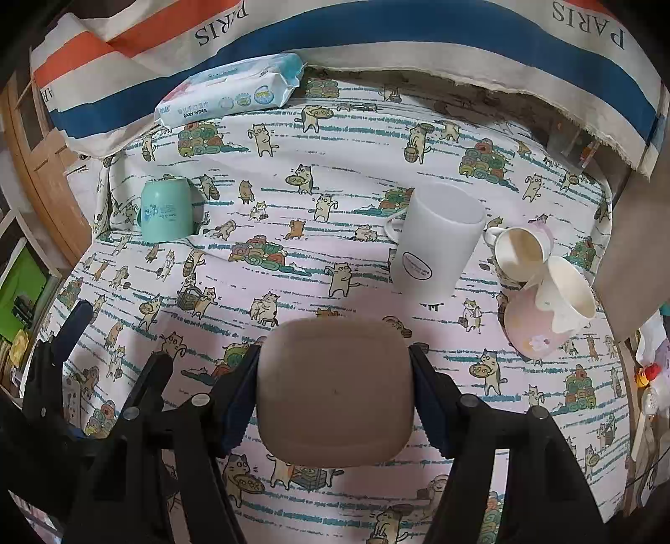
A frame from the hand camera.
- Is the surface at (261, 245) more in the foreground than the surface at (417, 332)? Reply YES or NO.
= NO
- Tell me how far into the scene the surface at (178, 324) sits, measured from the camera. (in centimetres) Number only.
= 24.7
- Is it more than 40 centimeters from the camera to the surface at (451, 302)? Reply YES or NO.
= NO
